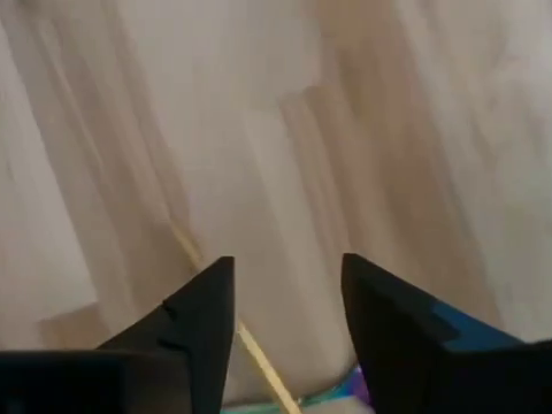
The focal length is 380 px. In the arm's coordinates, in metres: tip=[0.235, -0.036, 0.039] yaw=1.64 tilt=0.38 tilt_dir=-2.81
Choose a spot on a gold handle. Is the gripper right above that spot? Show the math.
Gold handle: at (260, 359)
Spot straight below the gripper: (291, 251)
Gap right in the image ~ -0.012 m
Gap up in the image ~ -0.048 m
Image right, in the arm's axes = (cos(yaw), sin(yaw)) = (cos(1.64), sin(1.64)) = (-0.069, 0.998)
Image up, in the arm's axes = (-sin(yaw), cos(yaw)) = (-0.998, -0.069)
Move = gap right * image right + gap up * image up = -0.012 * (-0.069, 0.998) + (-0.048) * (-0.998, -0.069) = (0.049, -0.009) m
Goal = tip + move = (0.235, -0.036) + (0.049, -0.009) = (0.284, -0.045) m
Distance to move = sqrt(0.049**2 + (-0.009)**2) = 0.050 m
Lined up (within 0.02 m)? 0.050 >= 0.02, so no
